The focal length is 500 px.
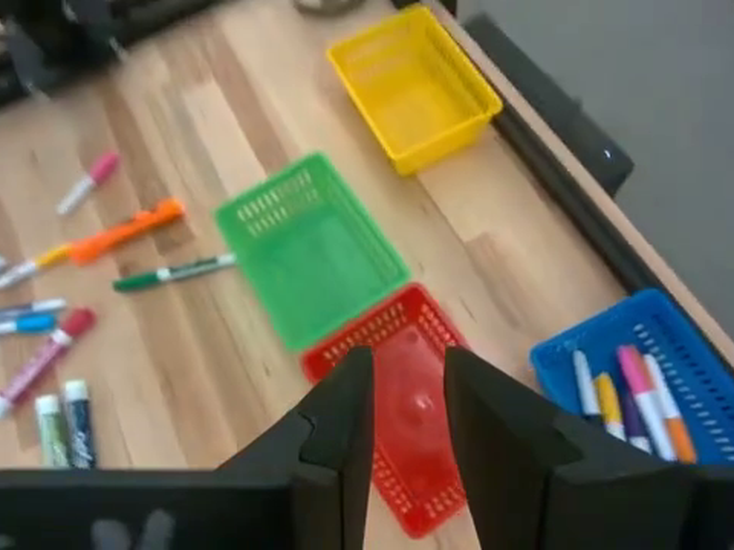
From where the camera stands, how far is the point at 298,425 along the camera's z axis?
0.07 metres

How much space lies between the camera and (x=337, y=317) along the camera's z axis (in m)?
0.45

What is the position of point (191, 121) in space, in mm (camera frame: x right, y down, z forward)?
(-196, -172, 550)

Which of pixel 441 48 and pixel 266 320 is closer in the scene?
pixel 266 320

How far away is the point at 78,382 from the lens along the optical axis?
43.6cm

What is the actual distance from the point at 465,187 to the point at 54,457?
44.1 centimetres

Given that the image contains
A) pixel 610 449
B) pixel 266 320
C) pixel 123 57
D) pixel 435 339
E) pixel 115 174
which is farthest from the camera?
pixel 123 57

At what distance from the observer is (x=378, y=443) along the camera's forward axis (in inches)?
15.93

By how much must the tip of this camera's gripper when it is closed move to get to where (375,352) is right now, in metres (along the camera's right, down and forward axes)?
(-0.002, 0.048, 0.323)

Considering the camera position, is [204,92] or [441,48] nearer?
[441,48]

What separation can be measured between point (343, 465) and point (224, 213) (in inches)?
16.04

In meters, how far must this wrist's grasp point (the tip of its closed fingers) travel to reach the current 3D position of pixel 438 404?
0.32

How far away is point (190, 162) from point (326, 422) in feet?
1.69

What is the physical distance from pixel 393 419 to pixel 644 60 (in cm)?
161.9

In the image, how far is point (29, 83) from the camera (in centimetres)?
56.5

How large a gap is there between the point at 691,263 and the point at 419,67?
1.12 m

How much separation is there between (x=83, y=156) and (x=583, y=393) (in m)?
0.56

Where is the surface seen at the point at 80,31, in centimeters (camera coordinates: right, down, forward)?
(-33.5, -28.5, 56.9)

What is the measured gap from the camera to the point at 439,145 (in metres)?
0.46

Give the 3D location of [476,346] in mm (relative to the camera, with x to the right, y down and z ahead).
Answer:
(94, 62, 429)

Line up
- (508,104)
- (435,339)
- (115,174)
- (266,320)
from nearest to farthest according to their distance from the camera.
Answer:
(435,339) → (266,320) → (508,104) → (115,174)

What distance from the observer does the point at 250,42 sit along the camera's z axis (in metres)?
0.58

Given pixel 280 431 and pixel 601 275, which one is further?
pixel 601 275

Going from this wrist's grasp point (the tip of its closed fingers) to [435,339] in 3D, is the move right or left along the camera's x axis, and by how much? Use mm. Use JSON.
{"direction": "right", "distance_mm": 48}

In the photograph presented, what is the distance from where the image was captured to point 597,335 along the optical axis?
396 millimetres

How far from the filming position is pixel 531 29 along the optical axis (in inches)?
64.29

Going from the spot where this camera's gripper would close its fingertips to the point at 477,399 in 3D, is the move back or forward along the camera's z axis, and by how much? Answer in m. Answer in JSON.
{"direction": "back", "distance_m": 0.029}
